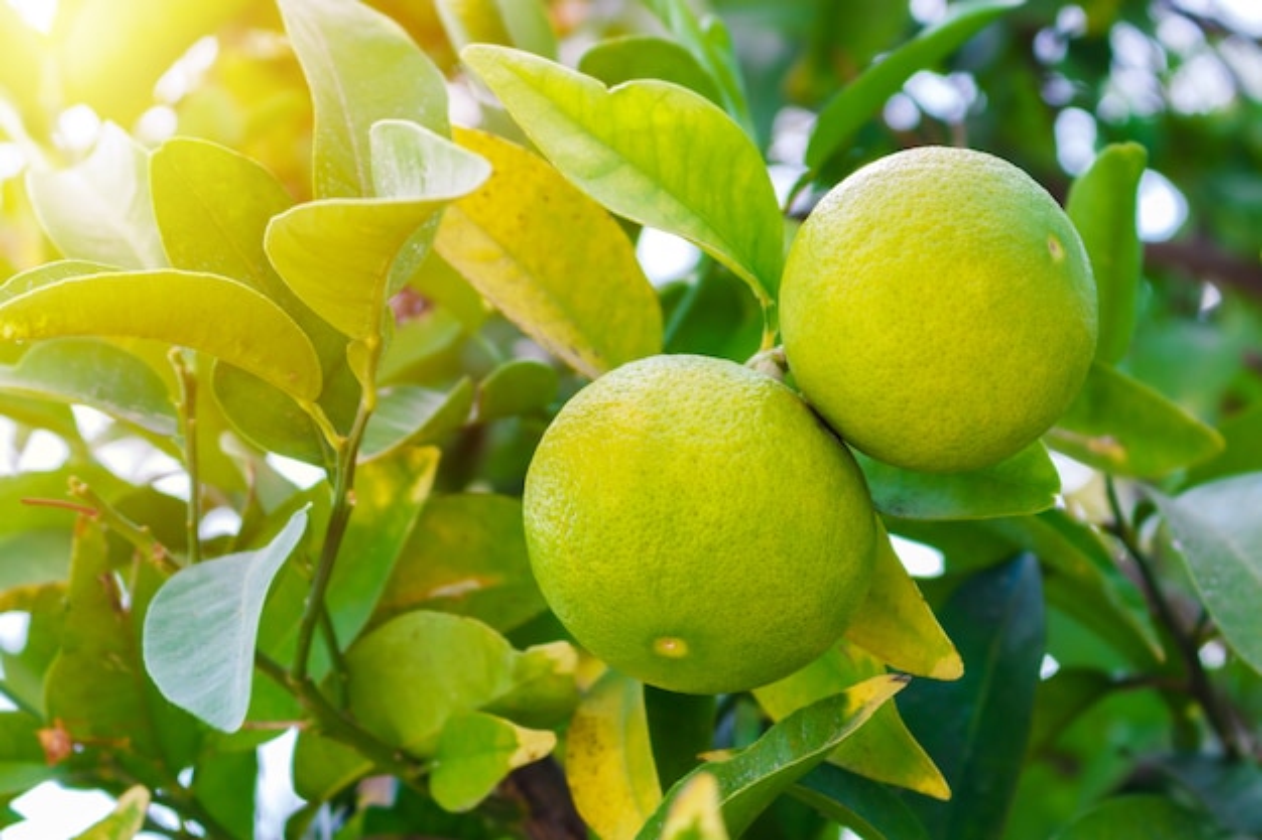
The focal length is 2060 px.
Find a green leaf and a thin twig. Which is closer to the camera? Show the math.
Green leaf: at (648, 158), depth ≈ 38.7 cm
Thin twig: at (1178, 633), depth ≈ 52.4 cm
Comparison: 38.7 < 52.4
Answer: green leaf
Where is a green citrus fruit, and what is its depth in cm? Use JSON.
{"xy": [698, 524], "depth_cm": 35.1}
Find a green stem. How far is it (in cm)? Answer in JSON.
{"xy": [335, 518], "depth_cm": 39.4}
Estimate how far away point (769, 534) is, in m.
0.353
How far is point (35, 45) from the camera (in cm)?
59.6
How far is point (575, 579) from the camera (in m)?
0.362
